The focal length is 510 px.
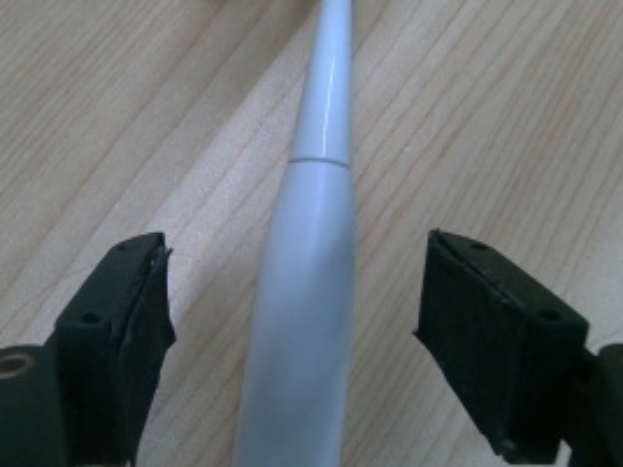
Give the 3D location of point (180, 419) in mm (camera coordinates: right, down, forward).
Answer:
(-35, 50, 130)

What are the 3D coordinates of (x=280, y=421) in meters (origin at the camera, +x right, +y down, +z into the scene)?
(-0.008, 0.044, 0.118)

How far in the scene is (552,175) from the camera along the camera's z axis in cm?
15.0

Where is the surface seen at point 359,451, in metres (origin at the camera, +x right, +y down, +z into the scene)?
(0.012, 0.058, 0.135)

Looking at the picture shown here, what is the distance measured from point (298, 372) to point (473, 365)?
46 mm

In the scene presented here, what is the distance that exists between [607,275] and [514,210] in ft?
0.10

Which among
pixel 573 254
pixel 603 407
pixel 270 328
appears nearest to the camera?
pixel 603 407

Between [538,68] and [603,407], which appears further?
[538,68]

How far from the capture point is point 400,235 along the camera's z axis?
143 mm

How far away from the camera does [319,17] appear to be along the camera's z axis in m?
0.14

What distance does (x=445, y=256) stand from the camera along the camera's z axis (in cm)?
9.4

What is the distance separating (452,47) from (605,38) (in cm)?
4.4

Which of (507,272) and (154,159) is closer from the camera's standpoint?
(507,272)

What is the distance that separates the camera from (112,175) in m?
0.14

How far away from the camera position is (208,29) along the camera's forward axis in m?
0.14

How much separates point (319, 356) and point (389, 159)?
2.31 inches

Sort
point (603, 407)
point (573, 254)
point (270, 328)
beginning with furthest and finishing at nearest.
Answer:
point (573, 254)
point (270, 328)
point (603, 407)

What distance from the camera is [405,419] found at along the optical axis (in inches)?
5.40

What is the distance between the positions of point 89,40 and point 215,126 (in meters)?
0.04

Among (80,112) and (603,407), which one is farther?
(80,112)

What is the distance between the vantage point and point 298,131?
0.14 metres

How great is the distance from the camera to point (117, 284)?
0.252 feet
